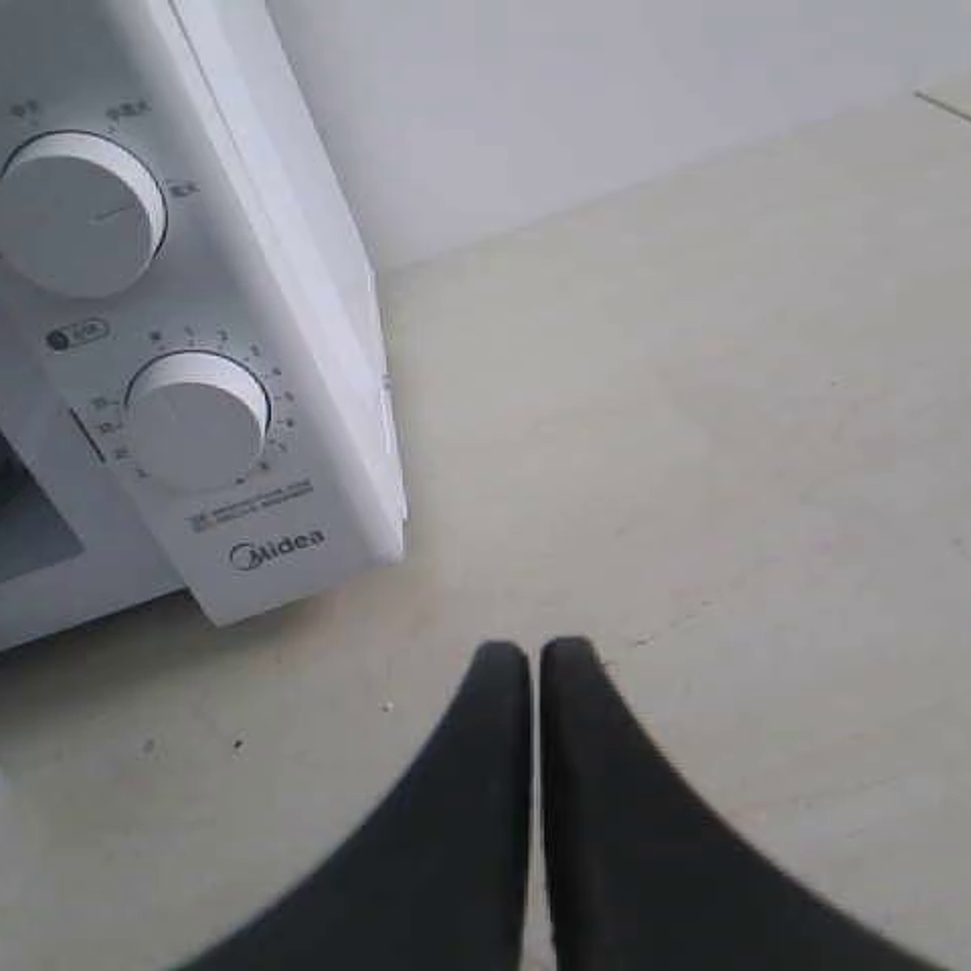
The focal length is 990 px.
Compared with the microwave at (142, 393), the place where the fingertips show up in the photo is lower.
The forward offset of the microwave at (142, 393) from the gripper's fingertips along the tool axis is 0.21m.
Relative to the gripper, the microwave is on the left.
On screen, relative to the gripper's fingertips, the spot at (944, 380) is higher.
